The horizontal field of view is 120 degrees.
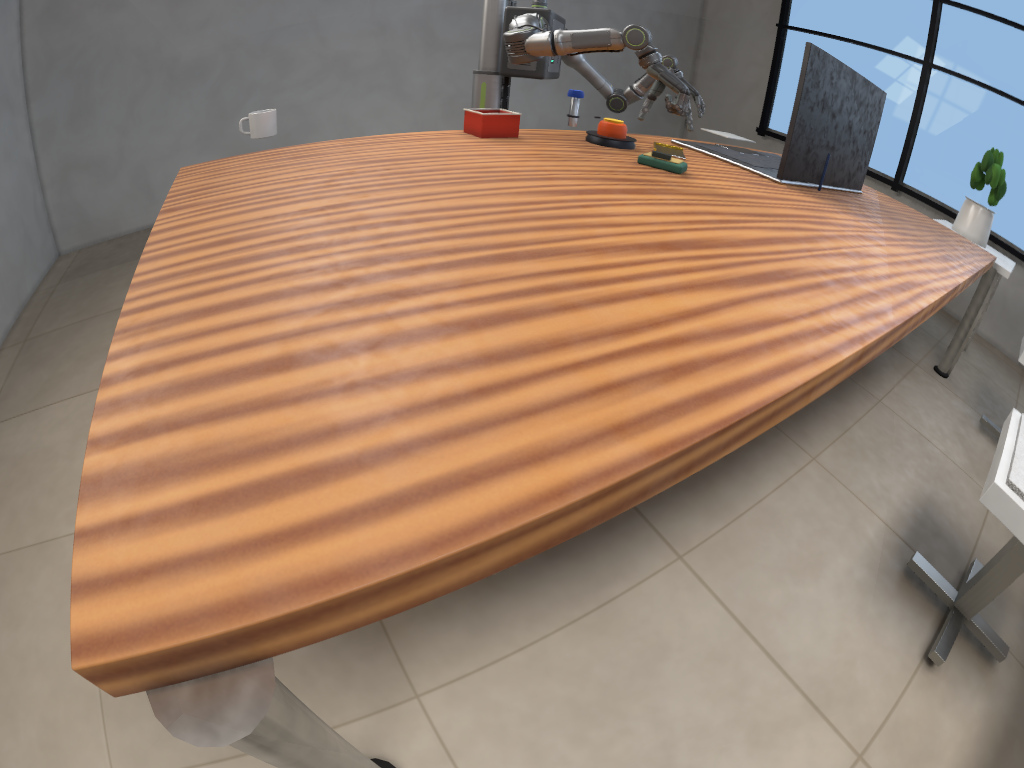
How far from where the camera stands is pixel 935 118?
7.772 ft

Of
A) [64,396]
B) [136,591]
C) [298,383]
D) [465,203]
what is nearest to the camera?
[136,591]

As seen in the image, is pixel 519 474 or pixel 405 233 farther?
pixel 405 233

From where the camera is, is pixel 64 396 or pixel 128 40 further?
pixel 128 40

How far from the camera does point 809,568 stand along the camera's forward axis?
3.532 feet

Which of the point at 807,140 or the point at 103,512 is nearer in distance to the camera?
the point at 103,512

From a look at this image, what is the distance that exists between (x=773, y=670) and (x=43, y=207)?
14.563 ft

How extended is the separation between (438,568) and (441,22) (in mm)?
3920

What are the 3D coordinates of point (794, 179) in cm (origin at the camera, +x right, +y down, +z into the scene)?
(99.9, -72.3, 141.8)

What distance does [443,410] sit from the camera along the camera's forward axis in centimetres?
36.8

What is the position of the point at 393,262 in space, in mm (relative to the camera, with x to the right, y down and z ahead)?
(-145, -149, 572)

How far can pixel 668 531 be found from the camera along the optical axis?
46.20 inches

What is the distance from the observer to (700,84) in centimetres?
427.6

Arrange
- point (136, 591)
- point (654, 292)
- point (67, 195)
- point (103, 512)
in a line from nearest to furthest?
1. point (136, 591)
2. point (103, 512)
3. point (654, 292)
4. point (67, 195)

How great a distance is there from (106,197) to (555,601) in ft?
12.15

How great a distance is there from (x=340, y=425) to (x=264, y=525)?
0.10m

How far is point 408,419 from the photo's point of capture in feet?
1.17

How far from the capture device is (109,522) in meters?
0.24

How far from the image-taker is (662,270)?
2.044ft

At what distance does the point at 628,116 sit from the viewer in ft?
14.02

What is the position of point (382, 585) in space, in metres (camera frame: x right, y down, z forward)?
(-0.073, 0.114, 0.253)

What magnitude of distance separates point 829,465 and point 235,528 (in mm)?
1696

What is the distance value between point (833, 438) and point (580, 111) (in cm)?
372.9
